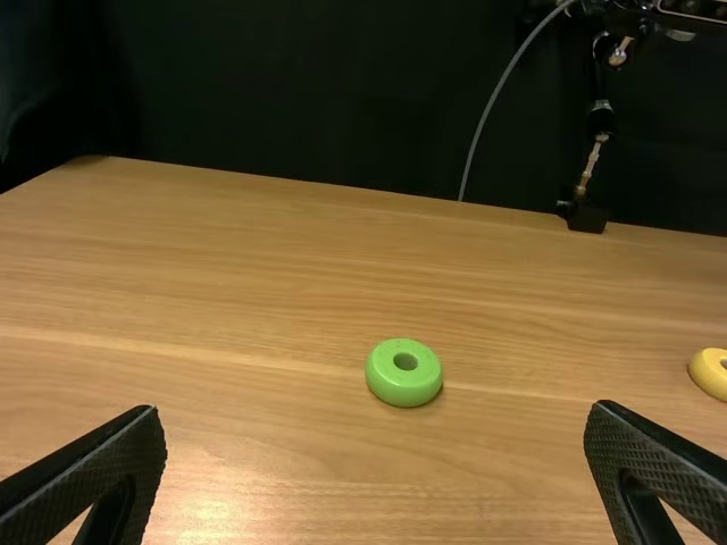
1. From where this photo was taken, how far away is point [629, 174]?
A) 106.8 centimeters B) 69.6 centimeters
B)
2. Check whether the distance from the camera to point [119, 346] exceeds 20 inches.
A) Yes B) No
B)
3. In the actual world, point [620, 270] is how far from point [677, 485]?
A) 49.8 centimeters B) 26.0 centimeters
A)
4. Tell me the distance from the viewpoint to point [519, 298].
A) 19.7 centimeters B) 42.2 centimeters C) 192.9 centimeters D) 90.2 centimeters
B)
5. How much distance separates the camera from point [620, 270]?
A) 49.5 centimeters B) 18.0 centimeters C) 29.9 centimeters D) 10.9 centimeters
A)
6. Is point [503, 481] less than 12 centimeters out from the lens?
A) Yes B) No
B)
